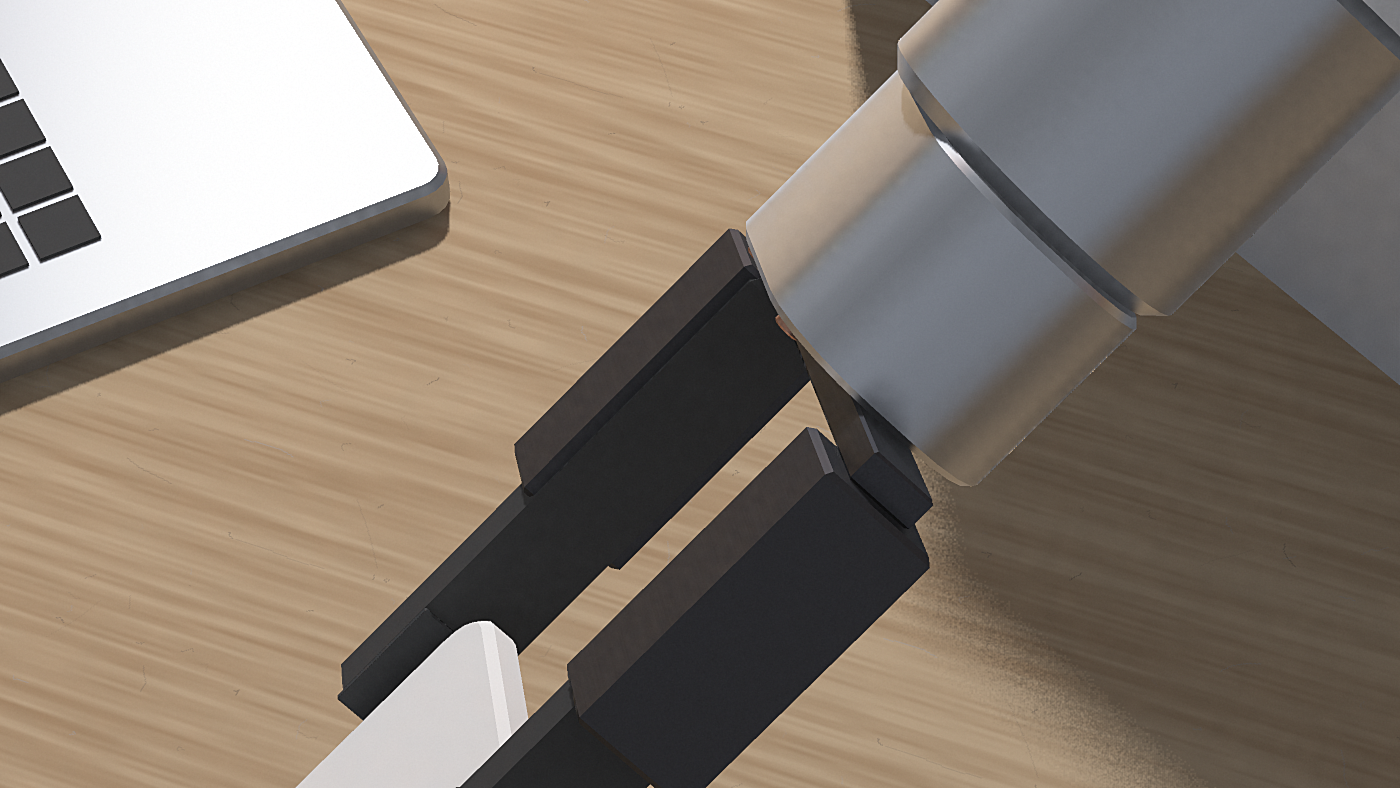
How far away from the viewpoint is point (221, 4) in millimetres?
1338

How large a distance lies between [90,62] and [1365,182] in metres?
0.330

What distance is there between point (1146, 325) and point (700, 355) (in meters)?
0.411

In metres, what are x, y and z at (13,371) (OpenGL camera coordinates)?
(-0.166, 0.005, -1.268)

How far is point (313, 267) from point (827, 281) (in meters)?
0.506

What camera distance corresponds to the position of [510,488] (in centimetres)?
123.9

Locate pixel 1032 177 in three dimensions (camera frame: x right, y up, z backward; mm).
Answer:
(50, 33, -791)

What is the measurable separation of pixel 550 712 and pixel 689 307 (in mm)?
97

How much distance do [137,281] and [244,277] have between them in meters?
0.026

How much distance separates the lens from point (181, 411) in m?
1.262

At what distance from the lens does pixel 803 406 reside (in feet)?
4.105

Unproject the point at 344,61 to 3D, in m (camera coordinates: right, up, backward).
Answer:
(-0.089, 0.084, -1.321)

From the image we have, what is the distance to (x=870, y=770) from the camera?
1.177 m

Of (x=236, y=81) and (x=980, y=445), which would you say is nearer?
(x=980, y=445)

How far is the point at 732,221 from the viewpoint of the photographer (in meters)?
1.293

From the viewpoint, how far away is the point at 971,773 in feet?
3.856

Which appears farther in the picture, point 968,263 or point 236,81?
point 236,81

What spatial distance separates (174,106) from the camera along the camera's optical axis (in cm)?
131.4

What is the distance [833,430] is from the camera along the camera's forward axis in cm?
79.6

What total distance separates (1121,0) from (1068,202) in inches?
1.23

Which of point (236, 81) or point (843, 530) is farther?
point (236, 81)
